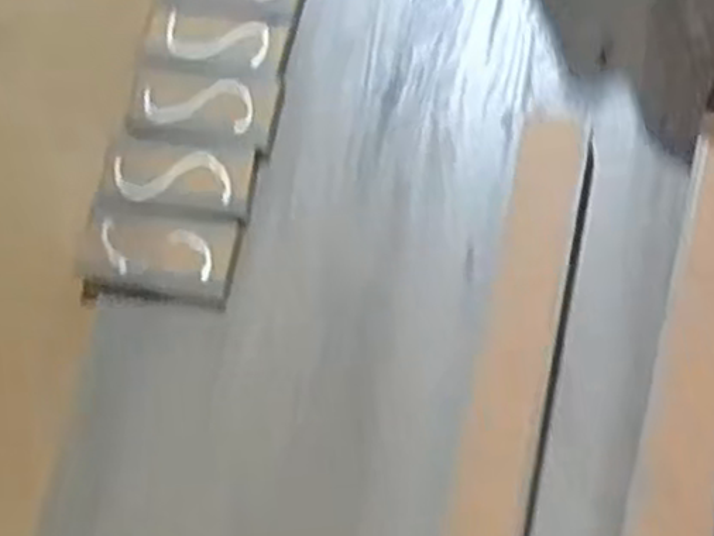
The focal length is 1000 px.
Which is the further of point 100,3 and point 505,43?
point 100,3

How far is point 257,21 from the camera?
0.575 m

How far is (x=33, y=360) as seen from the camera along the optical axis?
61.4cm

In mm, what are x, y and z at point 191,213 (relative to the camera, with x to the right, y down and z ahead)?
(-85, -28, 539)

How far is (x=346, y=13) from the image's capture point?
0.576 metres

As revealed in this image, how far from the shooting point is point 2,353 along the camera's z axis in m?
0.611

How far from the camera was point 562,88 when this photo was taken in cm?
53.0

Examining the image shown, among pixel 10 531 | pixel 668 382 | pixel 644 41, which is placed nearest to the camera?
pixel 668 382

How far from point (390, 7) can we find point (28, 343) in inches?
11.31

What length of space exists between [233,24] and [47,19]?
116mm

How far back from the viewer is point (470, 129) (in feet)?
1.776

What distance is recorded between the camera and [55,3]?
62.3 centimetres

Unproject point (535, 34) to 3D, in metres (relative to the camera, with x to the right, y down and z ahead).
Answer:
(0.099, -0.129, 0.546)

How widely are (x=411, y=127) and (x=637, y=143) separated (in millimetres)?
123

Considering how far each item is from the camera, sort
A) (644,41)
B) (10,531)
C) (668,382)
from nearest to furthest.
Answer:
(668,382) < (644,41) < (10,531)

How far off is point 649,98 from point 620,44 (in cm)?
4.1

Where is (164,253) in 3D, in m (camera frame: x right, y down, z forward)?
(-0.098, -0.007, 0.533)

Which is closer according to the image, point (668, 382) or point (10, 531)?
point (668, 382)

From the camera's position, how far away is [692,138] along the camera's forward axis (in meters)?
0.504

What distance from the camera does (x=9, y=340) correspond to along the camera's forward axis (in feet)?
2.007

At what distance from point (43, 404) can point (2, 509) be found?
64mm

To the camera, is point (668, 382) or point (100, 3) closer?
point (668, 382)

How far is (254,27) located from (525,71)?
15.4 cm
